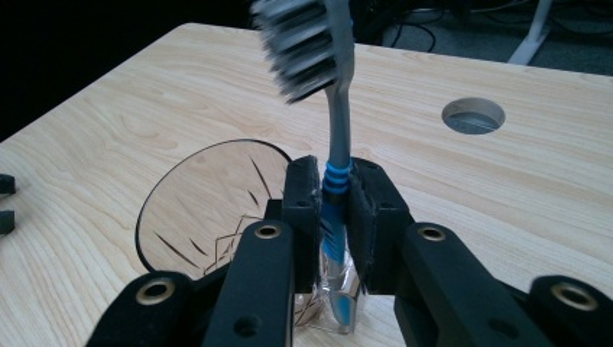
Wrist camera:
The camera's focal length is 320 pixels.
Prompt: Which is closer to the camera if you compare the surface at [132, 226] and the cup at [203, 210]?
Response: the cup at [203, 210]

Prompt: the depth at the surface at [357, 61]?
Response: 0.372 m

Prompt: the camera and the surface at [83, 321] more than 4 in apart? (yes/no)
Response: yes

